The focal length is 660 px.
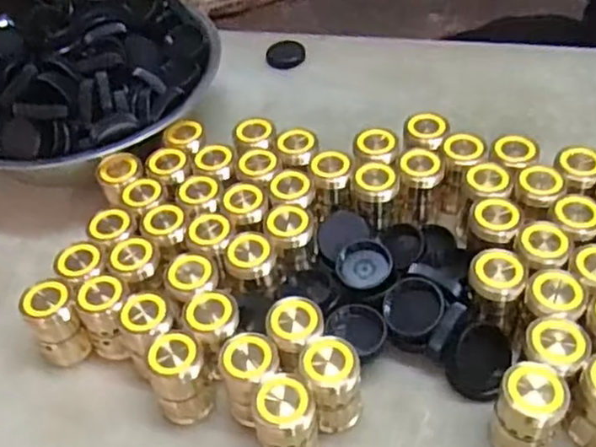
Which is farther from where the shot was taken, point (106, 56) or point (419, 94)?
point (419, 94)

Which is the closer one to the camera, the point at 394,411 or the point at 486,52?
the point at 394,411

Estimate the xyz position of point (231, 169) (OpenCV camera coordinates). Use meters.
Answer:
(-0.056, -0.045, 0.562)

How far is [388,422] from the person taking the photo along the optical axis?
45.8 centimetres

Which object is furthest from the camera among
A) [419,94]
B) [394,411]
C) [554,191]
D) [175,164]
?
[419,94]

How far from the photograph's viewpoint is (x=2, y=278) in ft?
1.837

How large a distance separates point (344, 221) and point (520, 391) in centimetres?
20.1

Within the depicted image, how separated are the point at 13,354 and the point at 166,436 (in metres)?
0.148

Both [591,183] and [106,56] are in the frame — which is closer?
[591,183]

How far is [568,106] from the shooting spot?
653 mm

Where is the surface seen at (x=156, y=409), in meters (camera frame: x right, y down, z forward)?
(-0.100, 0.131, 0.467)

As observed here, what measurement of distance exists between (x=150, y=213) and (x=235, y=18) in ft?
6.059

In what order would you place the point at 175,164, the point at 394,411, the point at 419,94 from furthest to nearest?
the point at 419,94, the point at 175,164, the point at 394,411

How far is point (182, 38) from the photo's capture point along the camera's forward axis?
2.135 ft

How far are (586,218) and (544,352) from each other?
12.1 centimetres

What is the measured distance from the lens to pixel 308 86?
2.348 ft

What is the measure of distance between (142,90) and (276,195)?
16.0cm

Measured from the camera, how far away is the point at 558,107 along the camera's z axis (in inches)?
25.75

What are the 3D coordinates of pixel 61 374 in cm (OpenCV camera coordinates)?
(-17.7, 11.3, 49.5)

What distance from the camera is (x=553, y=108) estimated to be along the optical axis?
654mm

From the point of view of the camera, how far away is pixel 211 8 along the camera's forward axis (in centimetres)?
219.9

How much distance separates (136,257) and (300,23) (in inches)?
73.17

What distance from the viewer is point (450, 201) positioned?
22.34 inches
